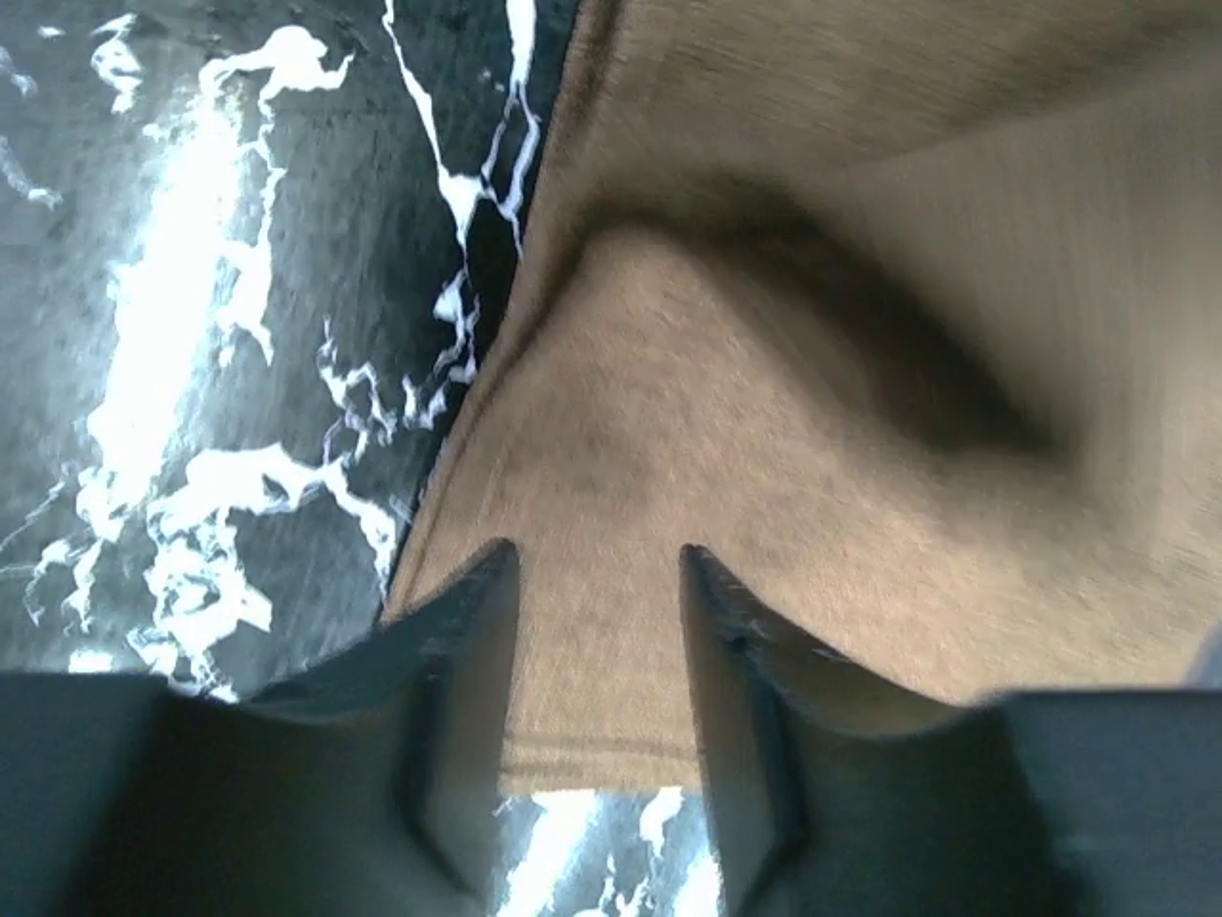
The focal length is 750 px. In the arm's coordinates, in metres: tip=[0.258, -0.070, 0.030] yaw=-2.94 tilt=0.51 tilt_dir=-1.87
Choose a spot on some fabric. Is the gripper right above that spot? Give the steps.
Fabric: at (863, 323)
Where the gripper would land: (576, 505)
Gap right in the picture ≈ 0.067 m
Gap up in the picture ≈ 0.039 m
Picture right, in the arm's axes = (cos(yaw), sin(yaw)) = (cos(-2.94), sin(-2.94)) = (-0.980, -0.200)
Picture up, in the arm's axes = (-sin(yaw), cos(yaw)) = (0.200, -0.980)
Move = gap right × picture right + gap up × picture up = 0.067 × (-0.980, -0.200) + 0.039 × (0.200, -0.980) = (-0.058, -0.052) m
New position = tip + move = (0.258, -0.070) + (-0.058, -0.052) = (0.200, -0.122) m
Length of the move = √((-0.058)² + (-0.052)²) = 0.078 m
Lined up (within 0.02 m)? 0.078 ≥ 0.02, so no
